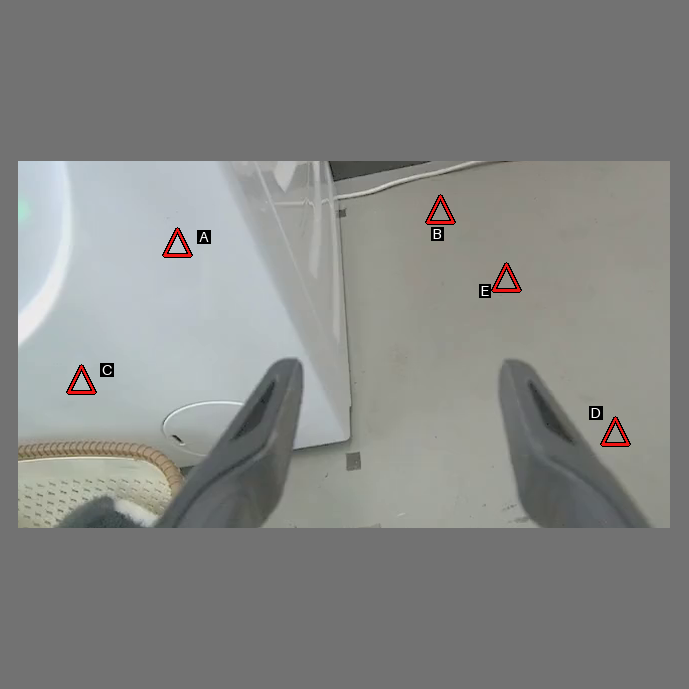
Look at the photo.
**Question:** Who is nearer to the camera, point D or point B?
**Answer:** point D

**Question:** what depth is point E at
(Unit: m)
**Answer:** 0.653

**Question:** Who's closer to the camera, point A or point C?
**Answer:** point A

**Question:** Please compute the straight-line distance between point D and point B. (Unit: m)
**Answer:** 0.434

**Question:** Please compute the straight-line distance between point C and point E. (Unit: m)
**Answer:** 0.508

